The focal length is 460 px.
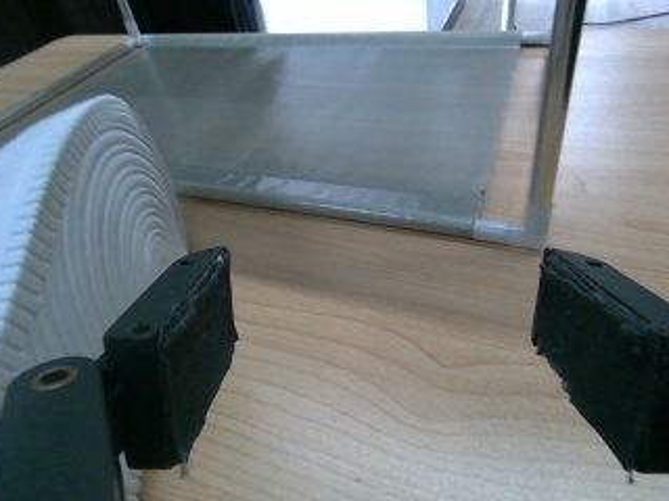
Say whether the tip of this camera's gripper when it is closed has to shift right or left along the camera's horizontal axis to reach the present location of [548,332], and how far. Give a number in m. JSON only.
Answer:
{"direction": "right", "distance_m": 0.031}

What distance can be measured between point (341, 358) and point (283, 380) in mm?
27

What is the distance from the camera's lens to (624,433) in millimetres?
68

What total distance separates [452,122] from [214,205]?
175mm

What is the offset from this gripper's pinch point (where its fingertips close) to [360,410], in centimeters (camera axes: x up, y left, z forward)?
(-5.7, 0.1, 6.9)

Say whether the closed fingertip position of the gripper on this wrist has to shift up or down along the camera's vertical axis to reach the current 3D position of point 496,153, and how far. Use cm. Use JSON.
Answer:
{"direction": "up", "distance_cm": 6.9}

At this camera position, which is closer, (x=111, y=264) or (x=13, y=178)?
(x=13, y=178)

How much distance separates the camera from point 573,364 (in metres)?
0.08

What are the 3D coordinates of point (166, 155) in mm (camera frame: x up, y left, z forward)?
(72, 126, 343)

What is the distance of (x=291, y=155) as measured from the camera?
320mm

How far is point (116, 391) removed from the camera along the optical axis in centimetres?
6.8

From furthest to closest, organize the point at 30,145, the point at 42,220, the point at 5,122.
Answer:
1. the point at 5,122
2. the point at 30,145
3. the point at 42,220

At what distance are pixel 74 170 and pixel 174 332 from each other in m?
0.11

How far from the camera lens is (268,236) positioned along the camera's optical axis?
0.27m

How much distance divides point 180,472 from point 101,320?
66 mm

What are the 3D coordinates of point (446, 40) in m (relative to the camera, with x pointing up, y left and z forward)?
(0.199, -0.106, 0.426)

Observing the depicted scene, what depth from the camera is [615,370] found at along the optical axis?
70mm

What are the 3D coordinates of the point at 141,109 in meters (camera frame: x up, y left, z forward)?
(0.127, 0.174, 0.411)

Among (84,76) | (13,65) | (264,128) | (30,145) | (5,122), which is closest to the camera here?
(30,145)

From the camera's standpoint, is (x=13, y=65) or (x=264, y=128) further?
(x=13, y=65)

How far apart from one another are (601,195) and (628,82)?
5.66 inches

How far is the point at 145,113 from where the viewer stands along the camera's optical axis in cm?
40.4

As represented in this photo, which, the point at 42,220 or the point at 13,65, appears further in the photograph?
the point at 13,65

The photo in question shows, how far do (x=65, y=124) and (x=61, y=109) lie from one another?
0.34m

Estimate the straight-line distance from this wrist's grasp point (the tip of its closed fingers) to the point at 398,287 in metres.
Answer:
0.11

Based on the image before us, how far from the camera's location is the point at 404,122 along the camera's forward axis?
33.1 cm

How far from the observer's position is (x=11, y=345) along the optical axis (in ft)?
0.37
